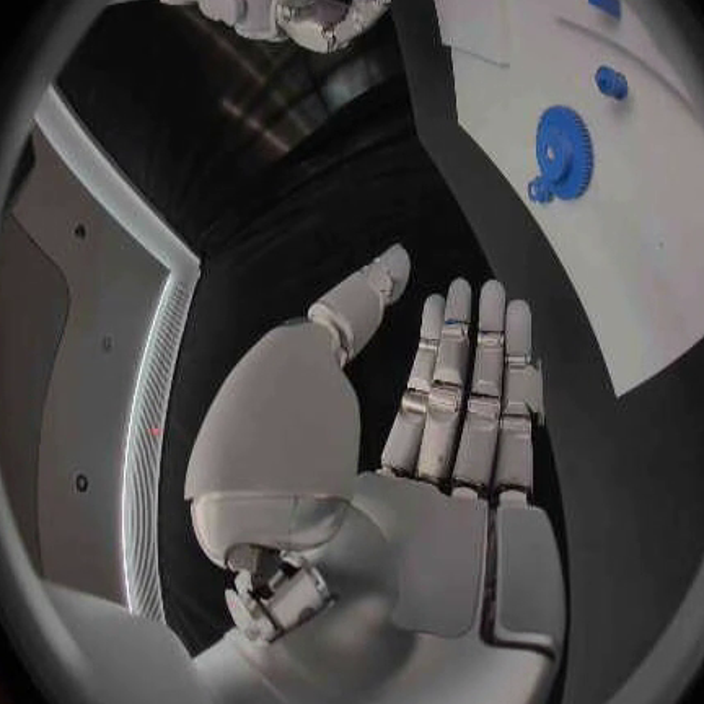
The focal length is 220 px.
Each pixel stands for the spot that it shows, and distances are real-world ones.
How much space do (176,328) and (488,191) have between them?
1.96m

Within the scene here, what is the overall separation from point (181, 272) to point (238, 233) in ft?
1.81

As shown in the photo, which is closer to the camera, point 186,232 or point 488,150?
point 488,150

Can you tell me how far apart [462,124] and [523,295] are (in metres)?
0.25

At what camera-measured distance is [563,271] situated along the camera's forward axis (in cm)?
14.7

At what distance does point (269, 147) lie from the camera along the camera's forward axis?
1198 mm

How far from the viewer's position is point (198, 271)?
1.64 meters

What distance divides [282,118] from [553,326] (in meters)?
1.58

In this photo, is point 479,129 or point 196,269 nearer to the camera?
point 479,129

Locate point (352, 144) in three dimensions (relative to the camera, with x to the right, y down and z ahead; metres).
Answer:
(-0.014, -1.104, 1.216)

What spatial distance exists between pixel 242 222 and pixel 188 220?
46.9 cm

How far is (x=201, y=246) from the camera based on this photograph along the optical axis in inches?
66.38

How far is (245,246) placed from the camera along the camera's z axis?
4.990 feet

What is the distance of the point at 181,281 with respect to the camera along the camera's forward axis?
148.4 cm

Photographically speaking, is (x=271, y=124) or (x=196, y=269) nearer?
(x=271, y=124)

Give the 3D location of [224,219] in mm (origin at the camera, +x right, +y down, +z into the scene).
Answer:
(-1087, -880, 1557)

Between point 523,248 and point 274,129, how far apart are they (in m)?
1.54

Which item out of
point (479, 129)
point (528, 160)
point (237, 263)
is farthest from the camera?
point (237, 263)

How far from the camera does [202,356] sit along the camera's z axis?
1.35 meters

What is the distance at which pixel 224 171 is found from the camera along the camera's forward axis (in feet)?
4.01

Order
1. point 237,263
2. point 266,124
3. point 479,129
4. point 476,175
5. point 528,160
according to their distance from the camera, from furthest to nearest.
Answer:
point 237,263 → point 266,124 → point 476,175 → point 479,129 → point 528,160

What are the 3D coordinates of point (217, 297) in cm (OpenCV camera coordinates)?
(-100.6, -31.9, 146.1)

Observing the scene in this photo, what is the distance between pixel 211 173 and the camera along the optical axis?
3.900 feet
